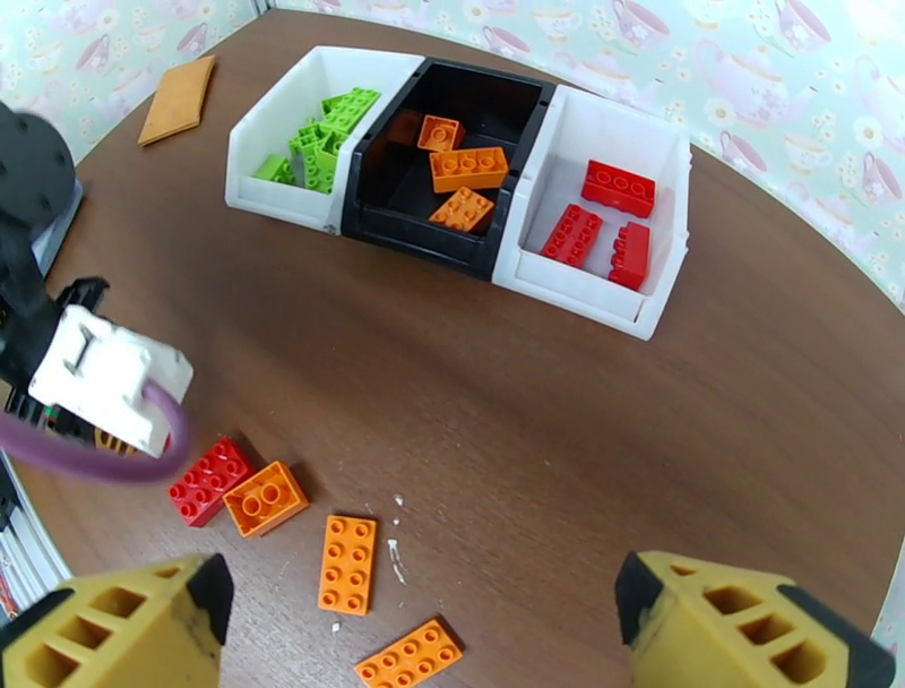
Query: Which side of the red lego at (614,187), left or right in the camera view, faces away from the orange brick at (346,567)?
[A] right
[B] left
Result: [A]
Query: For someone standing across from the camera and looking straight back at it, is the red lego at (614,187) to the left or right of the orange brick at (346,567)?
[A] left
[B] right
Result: [A]
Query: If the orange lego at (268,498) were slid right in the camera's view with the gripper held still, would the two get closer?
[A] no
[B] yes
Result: [B]
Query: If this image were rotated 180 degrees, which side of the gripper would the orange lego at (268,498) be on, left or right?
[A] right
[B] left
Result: [A]
